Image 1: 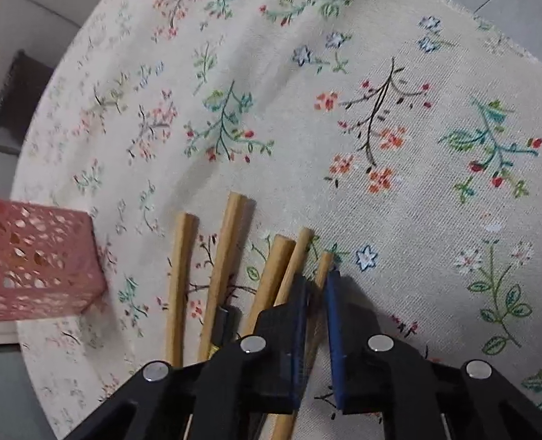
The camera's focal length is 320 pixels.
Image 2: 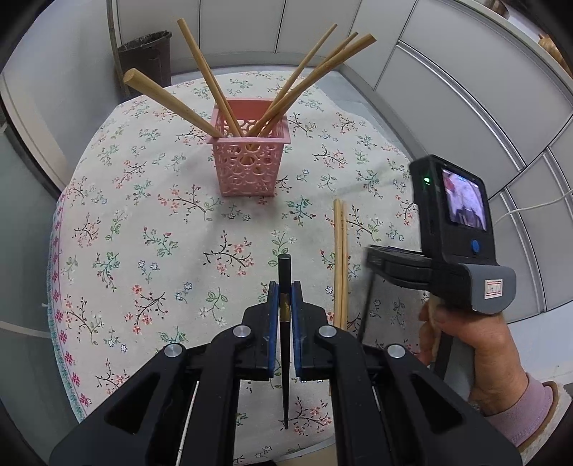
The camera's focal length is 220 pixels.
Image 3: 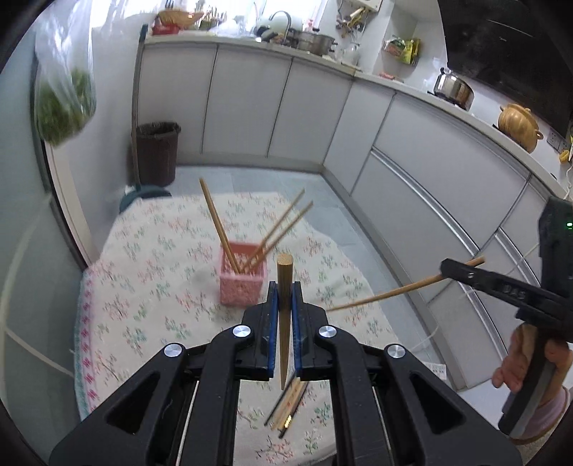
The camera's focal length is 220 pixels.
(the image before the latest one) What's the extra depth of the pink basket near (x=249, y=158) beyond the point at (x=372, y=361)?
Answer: 5.9 in
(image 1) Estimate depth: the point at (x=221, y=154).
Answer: 6.4 in
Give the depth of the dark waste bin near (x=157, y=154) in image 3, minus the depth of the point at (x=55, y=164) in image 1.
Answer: 22.7 in
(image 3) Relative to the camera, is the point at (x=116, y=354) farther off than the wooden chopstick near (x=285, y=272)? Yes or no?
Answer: Yes
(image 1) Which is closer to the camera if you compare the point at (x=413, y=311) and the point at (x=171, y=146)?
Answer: The point at (x=413, y=311)
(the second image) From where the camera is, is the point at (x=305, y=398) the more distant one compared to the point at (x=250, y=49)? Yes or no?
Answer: No
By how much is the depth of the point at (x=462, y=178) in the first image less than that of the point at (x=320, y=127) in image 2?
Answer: 10.1 in
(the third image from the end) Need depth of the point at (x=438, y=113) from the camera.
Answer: 4.3 in
